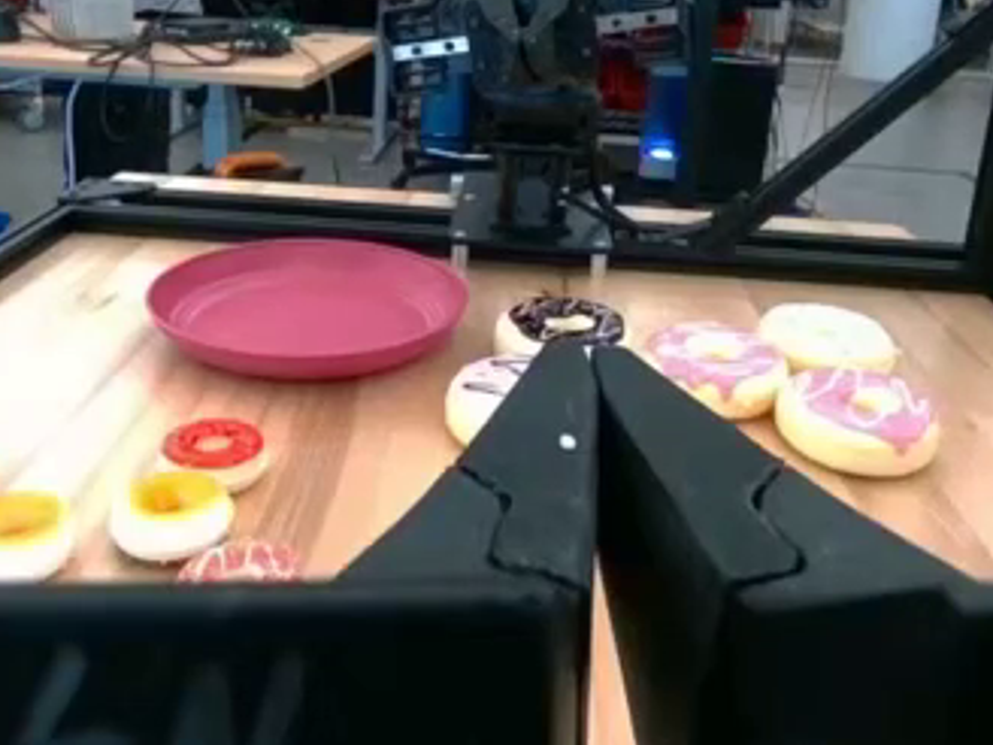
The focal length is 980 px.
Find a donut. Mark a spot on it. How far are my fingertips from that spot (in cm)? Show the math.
Where the fingertips would meet: pixel (592, 400), depth ≈ 11.0 cm
Donut: pixel (852, 416), depth ≈ 49.4 cm
Forward = object depth − fingertip depth = 49.4 − 11.0 = 38.4 cm
Right of the fingertips ≈ 16.7 cm
Down from the fingertips ≈ 7.6 cm
Straight-line distance = √(forward² + right² + down²) = √(38.4² + 16.7² + 7.6²) = 42.6 cm
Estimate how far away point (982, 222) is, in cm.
73.9
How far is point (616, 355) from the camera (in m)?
0.102
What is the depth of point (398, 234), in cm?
76.7
